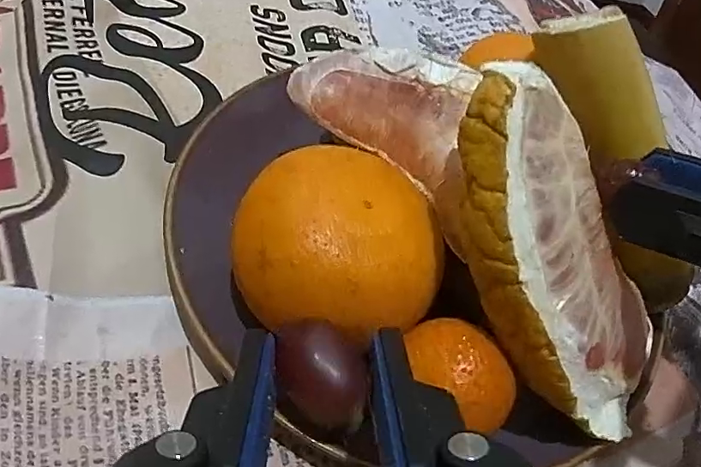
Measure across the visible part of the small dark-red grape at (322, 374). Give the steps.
Real size ≈ 2.6 cm
Edges: (318, 322), (328, 431)
Apparent size = √((328 - 318)² + (431 - 322)²) = 109 px
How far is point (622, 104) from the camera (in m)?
0.150
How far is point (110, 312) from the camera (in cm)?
15.4
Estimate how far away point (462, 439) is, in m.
0.079
